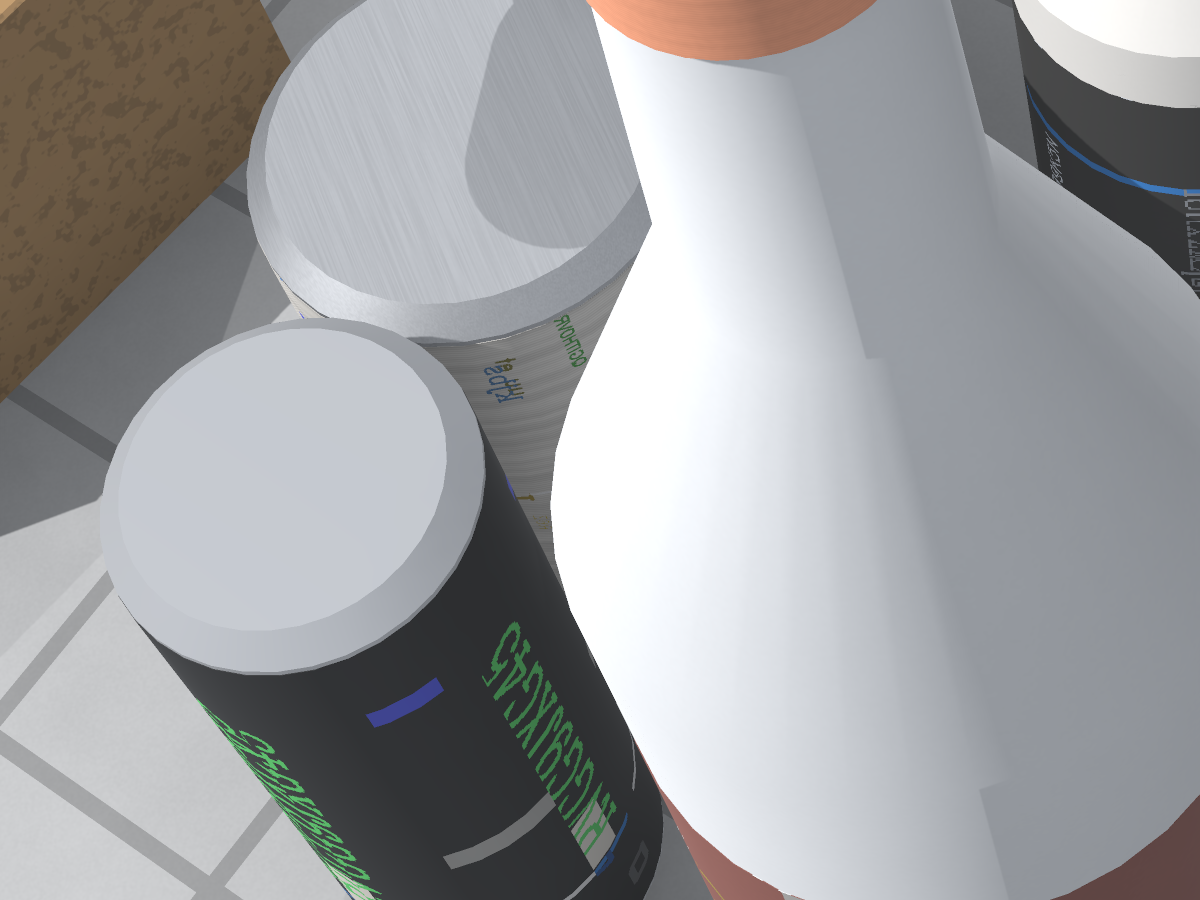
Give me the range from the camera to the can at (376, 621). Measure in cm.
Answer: 40.9 centimeters
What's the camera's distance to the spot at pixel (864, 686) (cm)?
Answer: 31.5 centimeters
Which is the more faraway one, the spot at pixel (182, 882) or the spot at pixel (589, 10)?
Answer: the spot at pixel (182, 882)
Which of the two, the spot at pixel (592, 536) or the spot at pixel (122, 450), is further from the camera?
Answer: the spot at pixel (122, 450)
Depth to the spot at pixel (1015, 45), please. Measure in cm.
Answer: 59.0 centimeters
